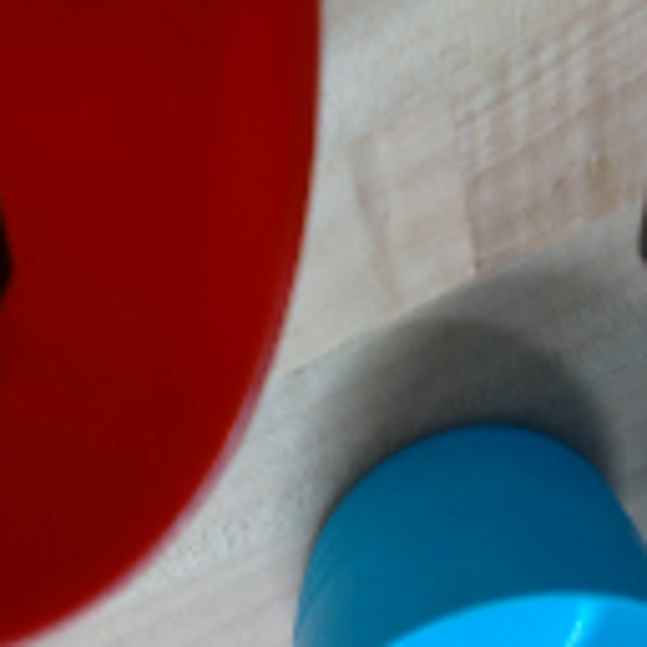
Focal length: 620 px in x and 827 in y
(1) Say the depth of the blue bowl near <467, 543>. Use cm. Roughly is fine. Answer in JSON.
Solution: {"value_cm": 12}
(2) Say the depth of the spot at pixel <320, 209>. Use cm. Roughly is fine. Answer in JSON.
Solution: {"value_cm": 12}
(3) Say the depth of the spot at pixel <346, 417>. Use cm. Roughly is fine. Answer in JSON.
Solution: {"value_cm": 14}
